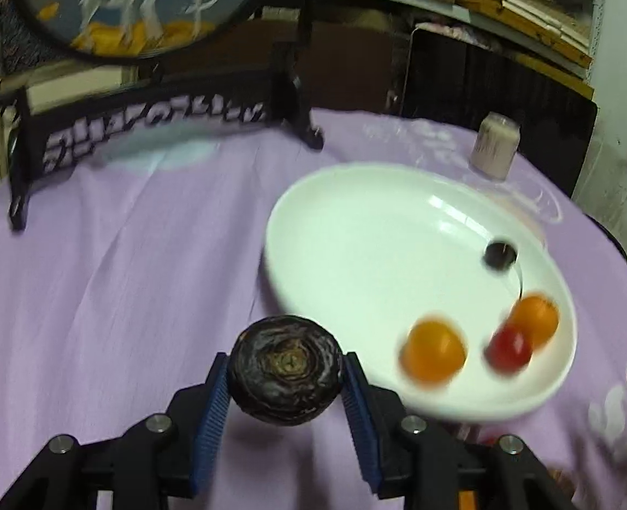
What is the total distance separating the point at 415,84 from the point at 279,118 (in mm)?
732

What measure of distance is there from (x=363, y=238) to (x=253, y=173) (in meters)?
0.151

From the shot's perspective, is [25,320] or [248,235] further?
[248,235]

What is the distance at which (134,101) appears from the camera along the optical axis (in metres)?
0.315

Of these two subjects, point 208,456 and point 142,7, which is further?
point 142,7

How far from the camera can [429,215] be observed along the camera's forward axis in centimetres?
31.7

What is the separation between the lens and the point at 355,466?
0.147m

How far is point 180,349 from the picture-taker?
18.3 centimetres

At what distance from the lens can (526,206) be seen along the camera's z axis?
399 mm

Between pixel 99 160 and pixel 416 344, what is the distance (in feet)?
1.302

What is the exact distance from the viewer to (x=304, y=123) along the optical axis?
42.0 cm

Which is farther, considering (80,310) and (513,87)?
(513,87)

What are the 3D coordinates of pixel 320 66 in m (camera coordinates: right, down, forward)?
(0.035, -0.608, 0.963)

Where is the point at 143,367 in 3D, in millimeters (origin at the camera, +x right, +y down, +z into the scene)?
(-98, 65, 170)

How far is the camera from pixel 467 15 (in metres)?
0.897

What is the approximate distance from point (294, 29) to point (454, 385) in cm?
106.5

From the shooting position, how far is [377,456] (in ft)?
0.219

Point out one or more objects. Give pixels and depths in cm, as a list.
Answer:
- dark round ridged fruit (286,368): 10.5 cm
- pale can (496,152): 42.3 cm
- white oval plate (356,234): 28.1 cm
